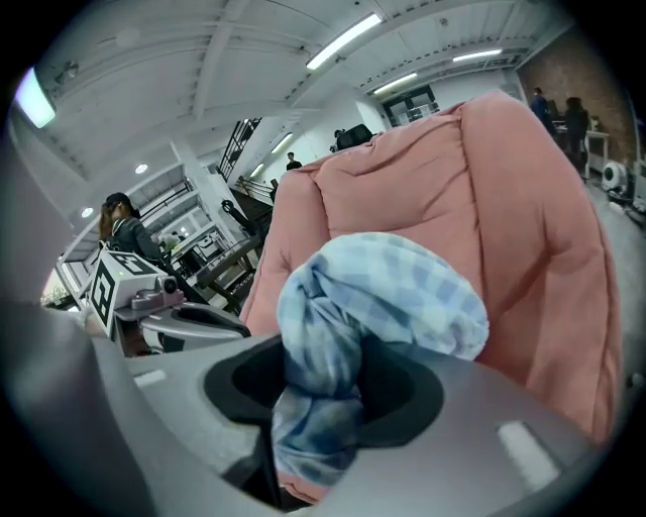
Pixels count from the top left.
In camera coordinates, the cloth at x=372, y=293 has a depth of 78 mm.
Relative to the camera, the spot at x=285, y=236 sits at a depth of 391 mm.
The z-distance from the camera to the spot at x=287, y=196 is 415 mm.
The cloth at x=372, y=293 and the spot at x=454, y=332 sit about 52 mm from each other.
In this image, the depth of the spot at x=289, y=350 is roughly 76 mm.
